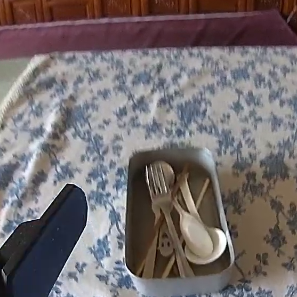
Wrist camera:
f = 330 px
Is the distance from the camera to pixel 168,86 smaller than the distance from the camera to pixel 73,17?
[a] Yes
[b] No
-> [a]
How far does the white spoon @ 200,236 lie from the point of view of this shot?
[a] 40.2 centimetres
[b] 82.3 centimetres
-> [a]
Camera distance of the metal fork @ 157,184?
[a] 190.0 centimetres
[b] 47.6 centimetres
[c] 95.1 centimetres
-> [b]
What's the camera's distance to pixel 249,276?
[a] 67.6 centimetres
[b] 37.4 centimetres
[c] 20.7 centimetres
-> [b]
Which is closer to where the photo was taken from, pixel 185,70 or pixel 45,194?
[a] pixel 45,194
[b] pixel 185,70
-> [a]
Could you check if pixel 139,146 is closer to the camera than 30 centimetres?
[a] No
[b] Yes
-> [a]
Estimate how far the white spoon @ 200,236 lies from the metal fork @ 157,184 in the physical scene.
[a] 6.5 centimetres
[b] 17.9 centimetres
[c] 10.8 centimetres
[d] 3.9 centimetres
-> [c]
